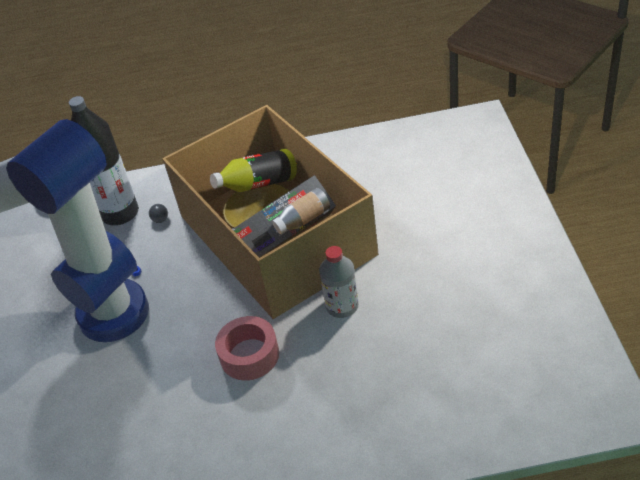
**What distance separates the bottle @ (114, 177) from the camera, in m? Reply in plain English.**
In camera coordinates, the bottle @ (114, 177) has a depth of 1.88 m.

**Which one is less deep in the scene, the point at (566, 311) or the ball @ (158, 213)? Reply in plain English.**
Measured from the camera, the closer of the point at (566, 311) and the ball @ (158, 213) is the point at (566, 311).

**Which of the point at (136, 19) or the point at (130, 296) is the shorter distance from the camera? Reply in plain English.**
Looking at the point at (136, 19) and the point at (130, 296), what sits nearer the lens is the point at (130, 296).

